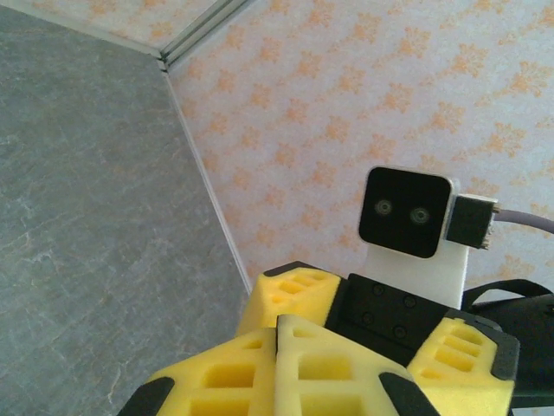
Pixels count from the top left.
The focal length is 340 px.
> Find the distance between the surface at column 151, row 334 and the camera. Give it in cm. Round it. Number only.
50
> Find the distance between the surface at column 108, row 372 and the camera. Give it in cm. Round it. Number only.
43
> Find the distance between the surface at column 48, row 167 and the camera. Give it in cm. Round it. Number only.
46
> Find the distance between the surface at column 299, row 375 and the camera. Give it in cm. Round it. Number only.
7
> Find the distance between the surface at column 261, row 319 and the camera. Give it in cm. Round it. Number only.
11
